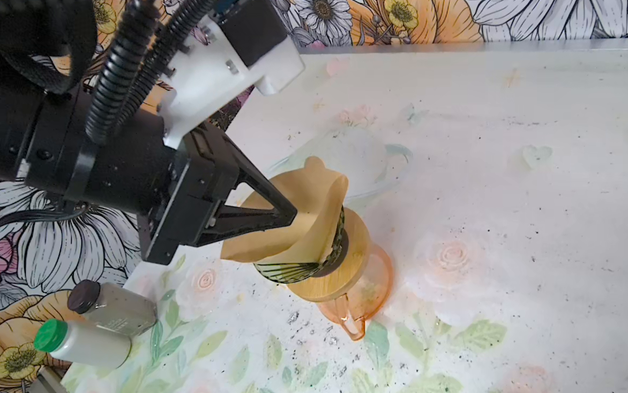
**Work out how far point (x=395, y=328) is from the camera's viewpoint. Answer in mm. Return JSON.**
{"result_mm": 391}

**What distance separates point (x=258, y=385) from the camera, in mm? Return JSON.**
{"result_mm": 443}

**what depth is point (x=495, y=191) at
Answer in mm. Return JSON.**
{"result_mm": 415}

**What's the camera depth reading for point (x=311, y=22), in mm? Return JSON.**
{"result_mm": 792}

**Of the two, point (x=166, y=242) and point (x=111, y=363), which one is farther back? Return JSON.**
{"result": "point (x=111, y=363)"}

